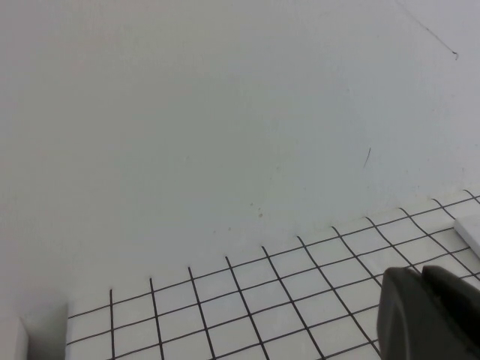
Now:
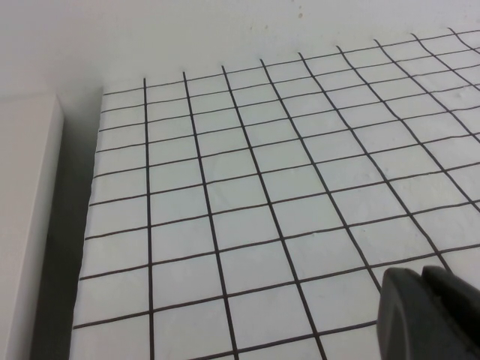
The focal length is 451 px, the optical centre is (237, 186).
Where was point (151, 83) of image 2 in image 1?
[117, 294]
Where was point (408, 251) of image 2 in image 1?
out of view
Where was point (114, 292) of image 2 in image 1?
out of view
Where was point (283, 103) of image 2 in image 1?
[254, 317]
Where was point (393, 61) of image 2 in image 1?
[355, 254]
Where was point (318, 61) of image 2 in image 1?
[283, 255]
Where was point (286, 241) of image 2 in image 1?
out of view
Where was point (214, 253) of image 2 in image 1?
out of view
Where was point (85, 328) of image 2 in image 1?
out of view
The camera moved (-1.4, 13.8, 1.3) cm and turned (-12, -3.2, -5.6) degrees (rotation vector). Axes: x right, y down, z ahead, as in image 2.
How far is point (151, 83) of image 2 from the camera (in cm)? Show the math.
Same point in image 1: (117, 294)
Lens distortion: small
With the camera's turn undone = (117, 294) rotated by (12, 3.2, 5.6) degrees = (141, 186)
Shift in y = 186 - 83 = 103 px
Pixels from centre = 186 - 186 = 0 px
Depth = (focal length × move down - pixels from centre × move ahead) / shift = (451 × 13.8 - 0 × 1.3) / 103 = (6223.8 - 0) / 103 = 6223.8 / 103 = 60.4 cm
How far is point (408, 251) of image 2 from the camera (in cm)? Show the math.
Same point in image 1: out of view, so can't triangulate
Depth by eye ≈ 33.8 cm
